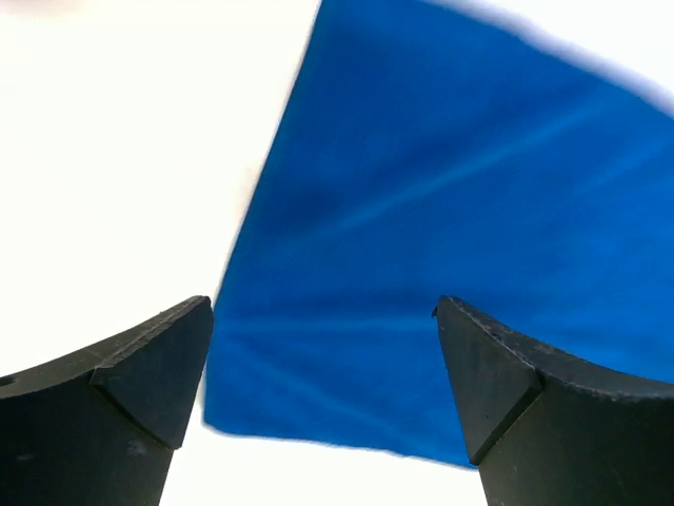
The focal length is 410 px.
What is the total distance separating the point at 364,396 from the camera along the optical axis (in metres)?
0.272

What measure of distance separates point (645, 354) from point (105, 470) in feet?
1.112

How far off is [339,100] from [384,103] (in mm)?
21

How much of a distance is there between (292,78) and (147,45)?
2.39 inches

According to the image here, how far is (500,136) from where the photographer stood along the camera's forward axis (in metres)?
0.206

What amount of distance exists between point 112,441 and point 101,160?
0.145 meters

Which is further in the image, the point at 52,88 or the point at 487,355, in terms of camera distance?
the point at 52,88

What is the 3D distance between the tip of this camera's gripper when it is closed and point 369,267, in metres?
0.083

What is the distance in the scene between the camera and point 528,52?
7.48 inches

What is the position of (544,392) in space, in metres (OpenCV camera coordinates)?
(0.037, 0.024, 0.074)

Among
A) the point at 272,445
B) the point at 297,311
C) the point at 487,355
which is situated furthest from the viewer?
the point at 272,445

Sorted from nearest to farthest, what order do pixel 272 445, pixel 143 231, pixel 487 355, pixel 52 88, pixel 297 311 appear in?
pixel 487 355, pixel 52 88, pixel 143 231, pixel 297 311, pixel 272 445

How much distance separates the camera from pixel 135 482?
9.5 centimetres

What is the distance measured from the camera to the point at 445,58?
18.7 centimetres

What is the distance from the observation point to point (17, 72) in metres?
0.168

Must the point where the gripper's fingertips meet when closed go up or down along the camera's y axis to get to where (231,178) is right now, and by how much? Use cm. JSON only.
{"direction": "up", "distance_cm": 5.5}

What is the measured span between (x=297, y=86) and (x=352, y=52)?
28mm

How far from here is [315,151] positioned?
198 mm

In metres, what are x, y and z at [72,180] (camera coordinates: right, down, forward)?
(-0.124, -0.036, 0.189)

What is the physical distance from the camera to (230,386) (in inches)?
9.99

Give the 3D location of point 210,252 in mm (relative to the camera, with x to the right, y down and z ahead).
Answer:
(-68, -3, 214)

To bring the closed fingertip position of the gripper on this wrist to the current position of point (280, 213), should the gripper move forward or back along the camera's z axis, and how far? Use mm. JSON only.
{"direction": "forward", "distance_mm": 60}

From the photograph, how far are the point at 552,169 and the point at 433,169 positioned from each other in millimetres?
66

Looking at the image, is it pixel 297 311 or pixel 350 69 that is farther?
pixel 297 311

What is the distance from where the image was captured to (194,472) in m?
0.291

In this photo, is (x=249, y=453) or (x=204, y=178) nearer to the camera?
(x=204, y=178)

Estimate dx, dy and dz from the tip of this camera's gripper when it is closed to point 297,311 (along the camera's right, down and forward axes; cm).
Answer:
(-1.8, 1.4, 8.7)
